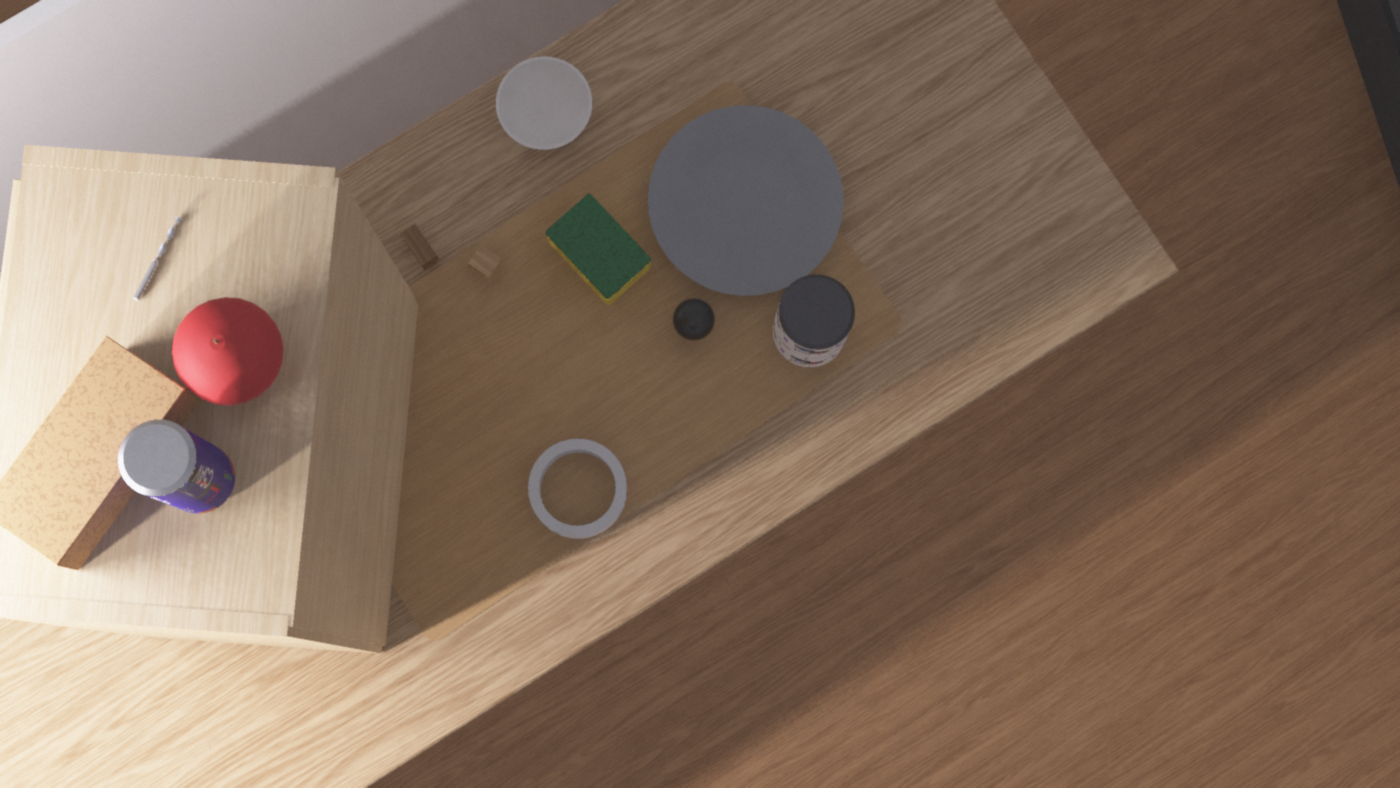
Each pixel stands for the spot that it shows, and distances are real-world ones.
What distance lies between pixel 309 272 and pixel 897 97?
0.773 meters

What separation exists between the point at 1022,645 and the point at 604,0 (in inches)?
41.82

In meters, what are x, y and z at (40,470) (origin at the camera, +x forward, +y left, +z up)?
(1.440, 0.477, -0.055)

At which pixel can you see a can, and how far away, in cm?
(813, 320), 191.3 cm

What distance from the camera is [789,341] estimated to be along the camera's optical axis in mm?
1928

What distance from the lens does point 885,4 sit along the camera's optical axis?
208.2 cm

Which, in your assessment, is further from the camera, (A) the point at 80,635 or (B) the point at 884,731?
(B) the point at 884,731

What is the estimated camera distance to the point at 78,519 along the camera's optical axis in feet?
4.707

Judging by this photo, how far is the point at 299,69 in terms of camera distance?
92.56 inches

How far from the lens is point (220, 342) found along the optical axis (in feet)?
4.711

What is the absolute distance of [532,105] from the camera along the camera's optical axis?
2.054m

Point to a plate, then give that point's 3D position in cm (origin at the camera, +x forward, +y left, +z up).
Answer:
(745,200), at (203.9, -4.7, 19.8)

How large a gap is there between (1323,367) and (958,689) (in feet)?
2.277

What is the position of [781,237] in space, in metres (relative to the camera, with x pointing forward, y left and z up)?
(2.034, -0.083, 0.160)

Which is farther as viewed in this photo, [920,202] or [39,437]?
[920,202]

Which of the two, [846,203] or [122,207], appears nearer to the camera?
[122,207]

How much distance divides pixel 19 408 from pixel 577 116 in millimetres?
733

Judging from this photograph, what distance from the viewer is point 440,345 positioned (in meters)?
2.015

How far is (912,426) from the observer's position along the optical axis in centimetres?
201.3
